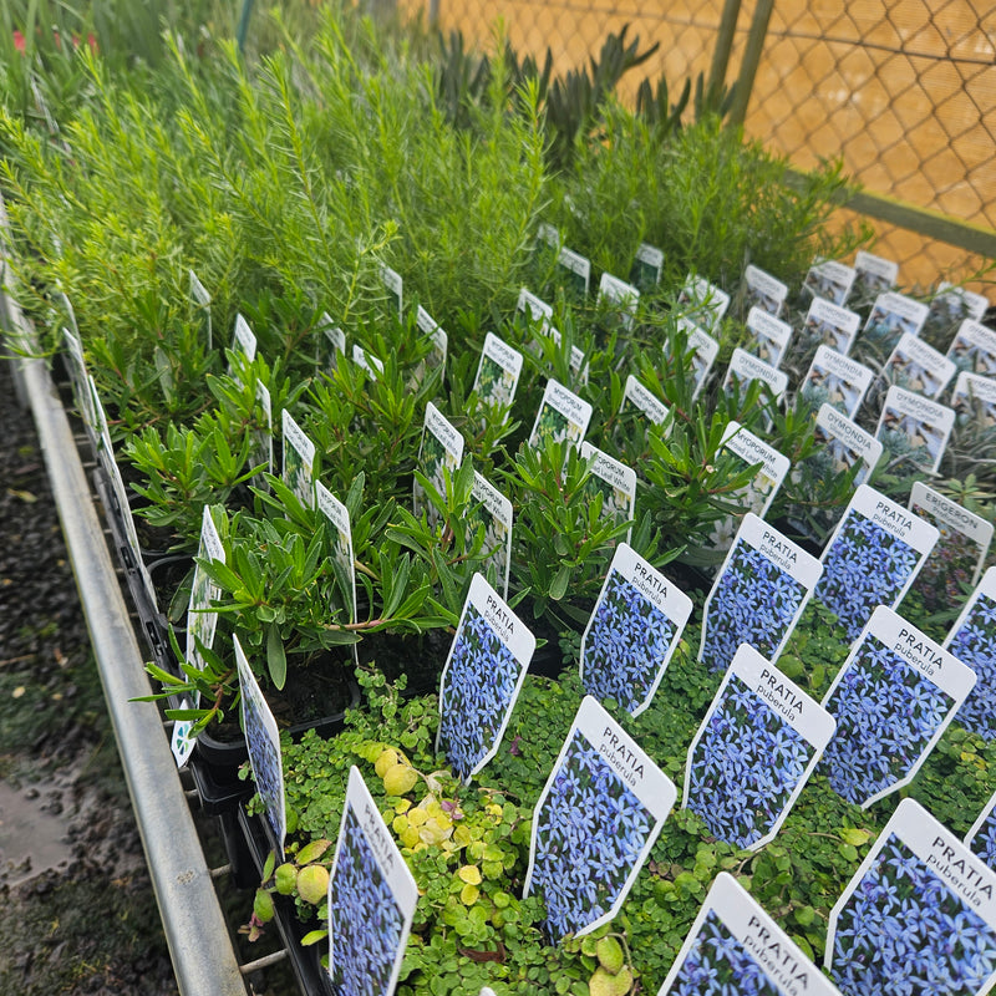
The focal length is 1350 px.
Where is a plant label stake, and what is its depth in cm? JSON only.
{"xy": [595, 824], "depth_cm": 56.0}
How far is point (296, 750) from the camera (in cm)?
65.1
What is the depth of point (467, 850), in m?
0.609
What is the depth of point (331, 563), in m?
0.685
